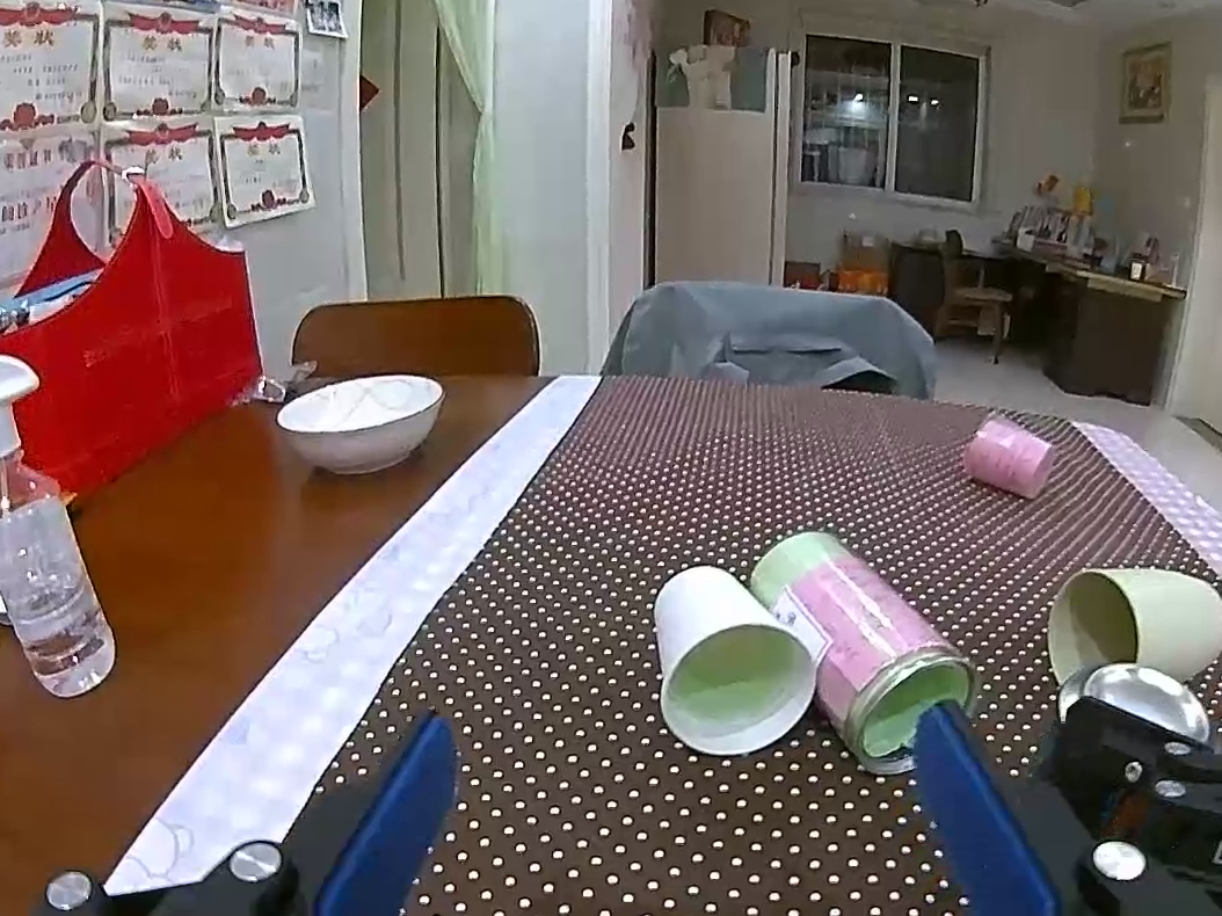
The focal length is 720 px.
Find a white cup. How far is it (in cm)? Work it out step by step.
Location: (736, 675)
Edge pixels: (666, 722), (770, 613)
Size in pixels = sqrt((770 - 666)^2 + (722 - 613)^2) = 151 px
Actual size: about 7.0 cm
Distance from the camera = focal length * actual size / size in pixels = 720 * 7.0 / 151 = 33.4 cm
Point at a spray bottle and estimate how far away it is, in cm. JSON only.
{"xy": [86, 660], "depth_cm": 33.0}
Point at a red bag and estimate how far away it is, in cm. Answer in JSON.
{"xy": [157, 346], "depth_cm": 65.7}
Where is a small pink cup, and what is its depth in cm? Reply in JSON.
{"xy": [1008, 456], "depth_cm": 58.6}
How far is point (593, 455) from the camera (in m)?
0.659
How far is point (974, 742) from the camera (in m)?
0.100
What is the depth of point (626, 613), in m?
0.434
